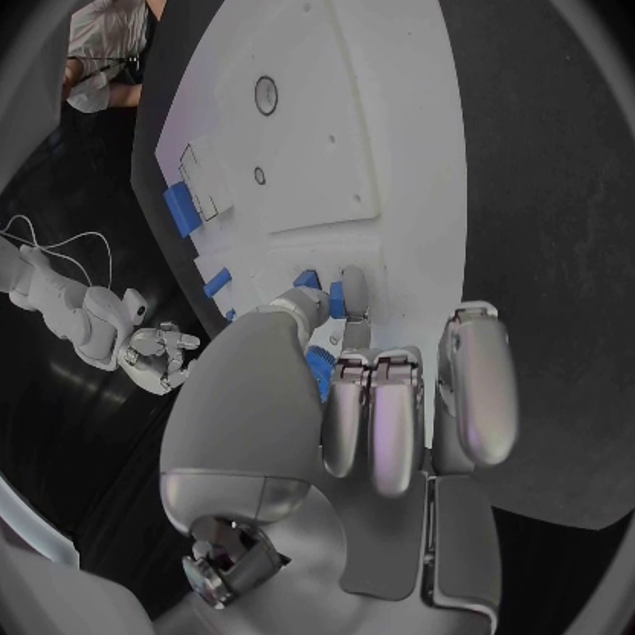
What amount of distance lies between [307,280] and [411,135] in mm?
105

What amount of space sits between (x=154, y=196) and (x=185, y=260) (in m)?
0.153

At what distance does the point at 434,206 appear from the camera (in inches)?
3.74

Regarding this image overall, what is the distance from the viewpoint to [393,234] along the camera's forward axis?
11.8 cm

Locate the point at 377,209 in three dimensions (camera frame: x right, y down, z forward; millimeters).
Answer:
(34, -50, 112)

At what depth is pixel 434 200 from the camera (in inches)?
3.67

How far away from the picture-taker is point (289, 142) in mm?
116

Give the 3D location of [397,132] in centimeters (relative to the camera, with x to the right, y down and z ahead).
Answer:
(4.0, -7.5, 8.6)

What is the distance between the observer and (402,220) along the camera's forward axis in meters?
0.110

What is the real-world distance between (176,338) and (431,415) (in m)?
0.356

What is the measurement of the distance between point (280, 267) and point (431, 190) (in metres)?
0.137

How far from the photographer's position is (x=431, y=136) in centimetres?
7.8

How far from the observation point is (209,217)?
20.1 centimetres

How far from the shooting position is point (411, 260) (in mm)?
119

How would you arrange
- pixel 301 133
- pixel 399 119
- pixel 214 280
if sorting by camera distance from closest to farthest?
pixel 399 119
pixel 301 133
pixel 214 280

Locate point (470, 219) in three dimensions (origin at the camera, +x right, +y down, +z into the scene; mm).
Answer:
(78, -41, 87)

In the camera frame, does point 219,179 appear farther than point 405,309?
Yes

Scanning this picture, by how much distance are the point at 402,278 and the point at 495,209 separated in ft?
0.216

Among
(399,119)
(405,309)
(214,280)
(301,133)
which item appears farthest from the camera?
(214,280)

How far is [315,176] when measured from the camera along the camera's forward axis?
4.71 inches

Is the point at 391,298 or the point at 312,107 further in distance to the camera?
the point at 391,298

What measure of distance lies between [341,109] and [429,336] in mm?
128

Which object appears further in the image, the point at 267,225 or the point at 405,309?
the point at 267,225
